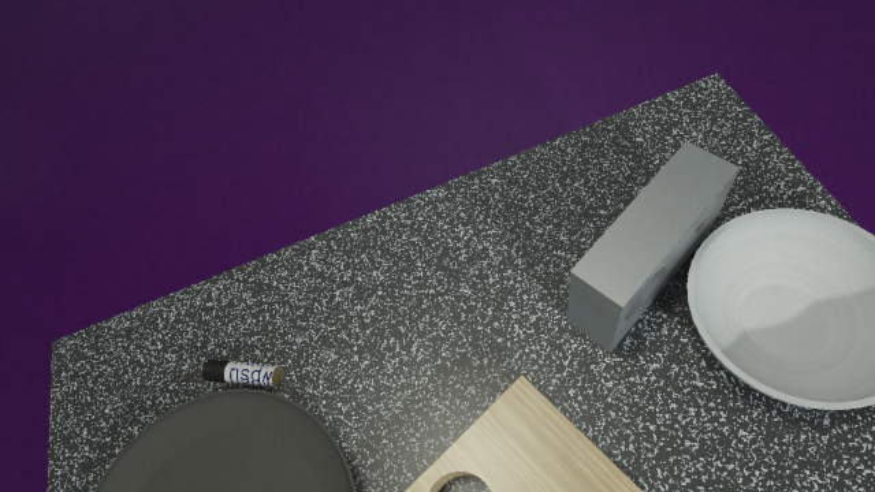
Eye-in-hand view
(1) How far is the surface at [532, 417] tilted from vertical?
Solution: 90 deg
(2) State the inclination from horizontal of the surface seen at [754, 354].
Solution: 31 deg
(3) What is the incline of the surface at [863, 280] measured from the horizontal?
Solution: 41 deg
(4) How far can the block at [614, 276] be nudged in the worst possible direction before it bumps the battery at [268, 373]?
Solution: 9.5 in
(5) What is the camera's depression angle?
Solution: 59 deg
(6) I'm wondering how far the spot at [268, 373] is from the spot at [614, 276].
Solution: 11.2 in
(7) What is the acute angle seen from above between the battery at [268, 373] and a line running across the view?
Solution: 8 deg
